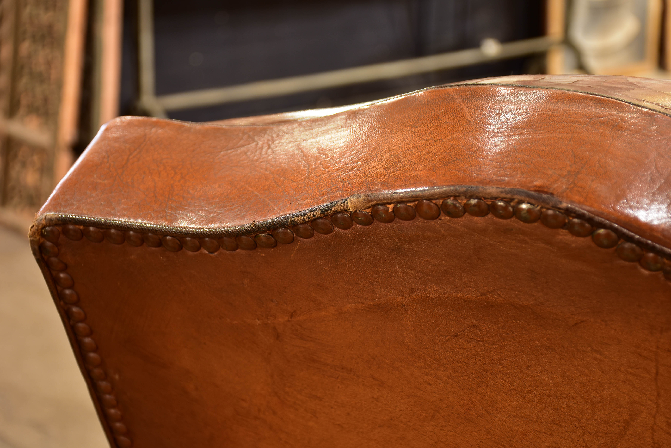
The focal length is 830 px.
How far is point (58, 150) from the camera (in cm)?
106.9
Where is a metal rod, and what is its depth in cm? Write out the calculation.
Location: (353, 74)
Opposite edges: (162, 104), (554, 40)
Size in pixels = sqrt((554 - 162)^2 + (104 - 40)^2) = 397 px
True size ≈ 58.0 cm
Depth = focal length * true size / size in pixels = 830 * 58.0 / 397 = 121.3 cm
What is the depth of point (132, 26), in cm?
114.3
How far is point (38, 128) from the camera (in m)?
1.096
